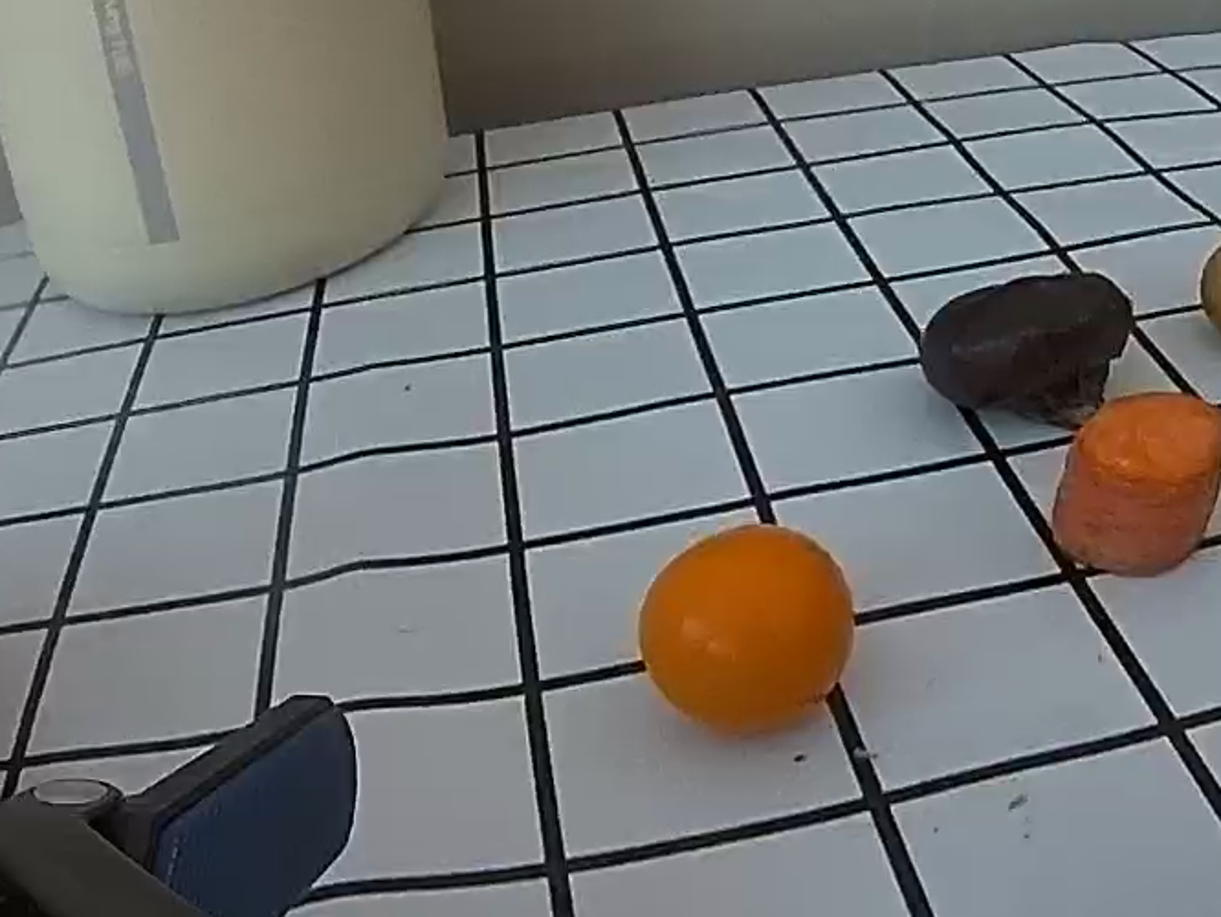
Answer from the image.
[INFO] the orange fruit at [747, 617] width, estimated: 3 centimetres.
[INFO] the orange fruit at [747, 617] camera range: 20 centimetres.
